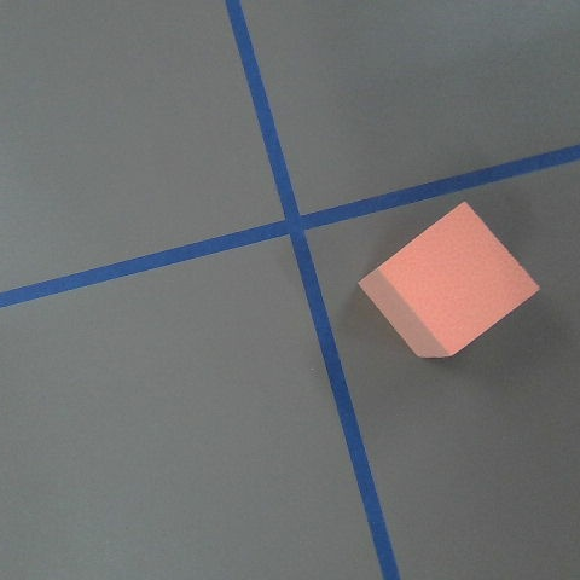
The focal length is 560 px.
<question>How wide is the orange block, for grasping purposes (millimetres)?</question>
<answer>79 millimetres</answer>
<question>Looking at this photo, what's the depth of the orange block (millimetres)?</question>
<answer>307 millimetres</answer>
